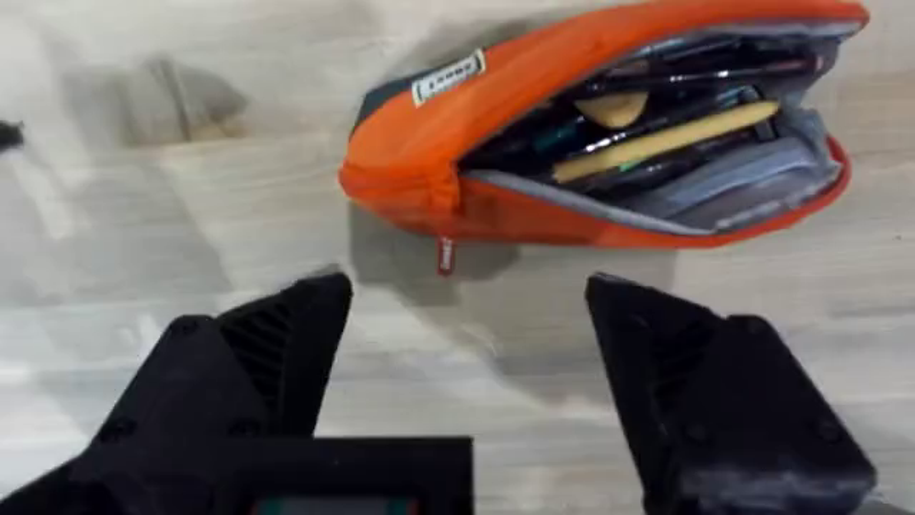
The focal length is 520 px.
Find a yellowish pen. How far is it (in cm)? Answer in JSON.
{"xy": [665, 140], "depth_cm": 24.8}
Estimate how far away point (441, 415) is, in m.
0.340
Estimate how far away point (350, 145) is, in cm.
25.8
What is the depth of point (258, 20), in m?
0.282
